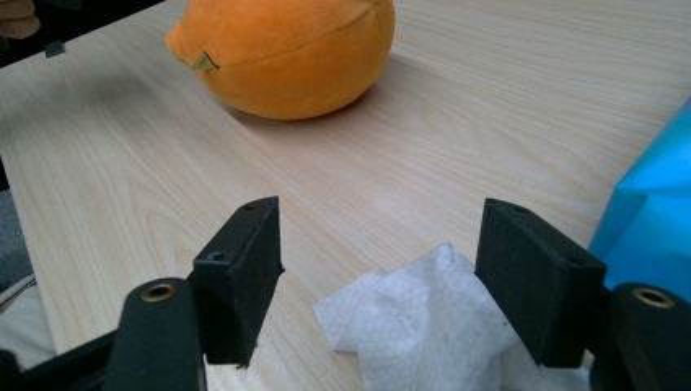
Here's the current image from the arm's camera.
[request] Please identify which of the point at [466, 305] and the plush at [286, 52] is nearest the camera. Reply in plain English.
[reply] The point at [466, 305] is nearer.
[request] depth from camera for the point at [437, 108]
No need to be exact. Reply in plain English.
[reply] Roughly 245 millimetres from the viewpoint.
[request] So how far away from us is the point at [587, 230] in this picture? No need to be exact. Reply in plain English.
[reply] Maybe 166 millimetres.
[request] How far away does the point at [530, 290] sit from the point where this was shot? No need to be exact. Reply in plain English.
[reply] About 76 millimetres from the camera.
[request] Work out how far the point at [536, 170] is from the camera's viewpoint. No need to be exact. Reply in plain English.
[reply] Somewhere near 195 millimetres.
